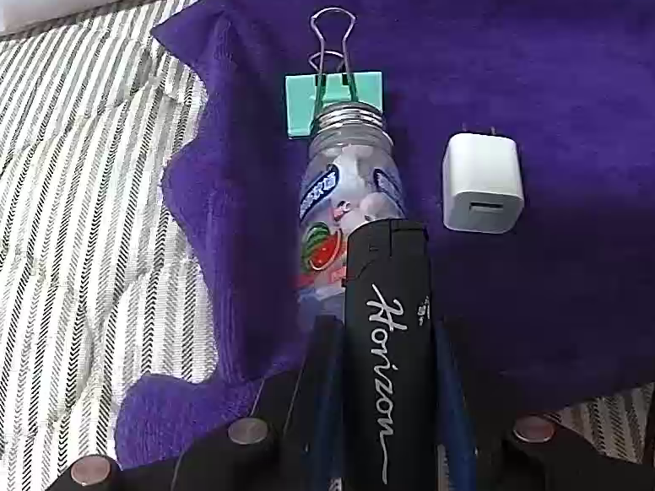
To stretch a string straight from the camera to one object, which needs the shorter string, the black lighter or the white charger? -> The black lighter.
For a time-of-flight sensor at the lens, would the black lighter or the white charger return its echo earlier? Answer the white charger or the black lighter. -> The black lighter.
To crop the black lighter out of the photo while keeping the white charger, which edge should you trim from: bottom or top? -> Bottom.
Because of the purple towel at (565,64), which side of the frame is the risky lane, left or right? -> Right.
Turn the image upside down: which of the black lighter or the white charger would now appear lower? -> The white charger.
